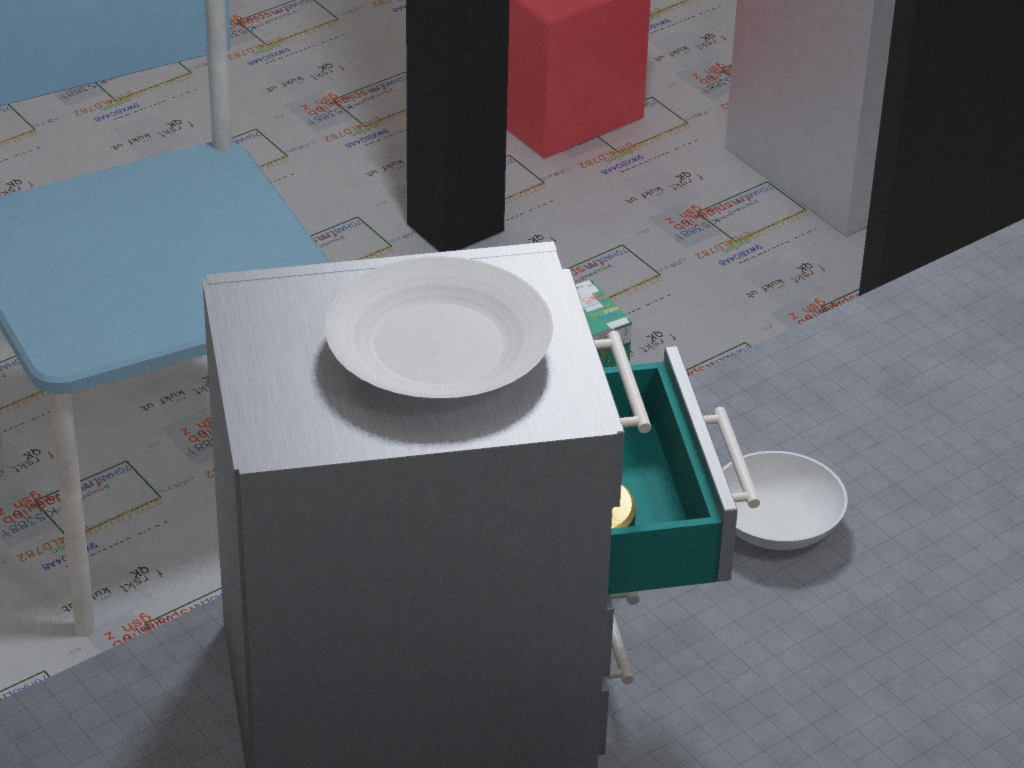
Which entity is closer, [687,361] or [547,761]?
[547,761]

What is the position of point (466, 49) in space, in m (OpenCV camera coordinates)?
(-0.070, -0.514, 4.326)

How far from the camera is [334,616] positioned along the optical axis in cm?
234.9

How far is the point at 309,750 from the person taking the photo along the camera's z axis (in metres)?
2.446

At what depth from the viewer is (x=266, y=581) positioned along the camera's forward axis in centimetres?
231.0

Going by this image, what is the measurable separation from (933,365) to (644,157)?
5.962 ft

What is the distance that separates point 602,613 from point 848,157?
224.6 centimetres

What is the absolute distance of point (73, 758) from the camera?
255.4 centimetres

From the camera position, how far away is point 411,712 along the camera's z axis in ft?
8.004

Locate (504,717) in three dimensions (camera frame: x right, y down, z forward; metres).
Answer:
(-0.007, 0.292, 2.466)

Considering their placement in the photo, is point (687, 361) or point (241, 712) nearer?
point (241, 712)

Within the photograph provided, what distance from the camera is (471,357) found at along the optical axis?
2.344 metres

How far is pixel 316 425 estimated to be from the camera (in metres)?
2.279

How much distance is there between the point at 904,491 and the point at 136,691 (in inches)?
31.71

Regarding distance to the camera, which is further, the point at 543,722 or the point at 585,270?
the point at 585,270

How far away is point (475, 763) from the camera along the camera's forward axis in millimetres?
2496

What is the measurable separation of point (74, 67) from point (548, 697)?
5.334 feet
